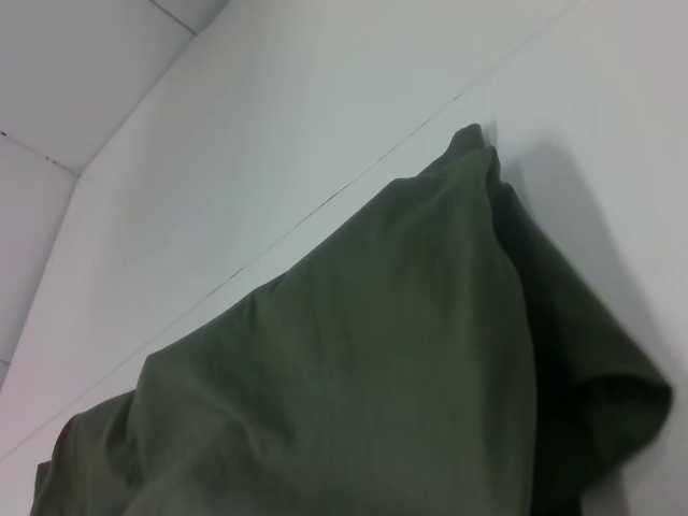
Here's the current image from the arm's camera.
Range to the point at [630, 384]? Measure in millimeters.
Its depth is about 232mm.
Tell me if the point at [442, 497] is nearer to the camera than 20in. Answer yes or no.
Yes
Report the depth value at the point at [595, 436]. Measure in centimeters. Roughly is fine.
23cm.
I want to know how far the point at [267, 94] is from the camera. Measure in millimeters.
677mm or so.
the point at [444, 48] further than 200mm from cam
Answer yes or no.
Yes
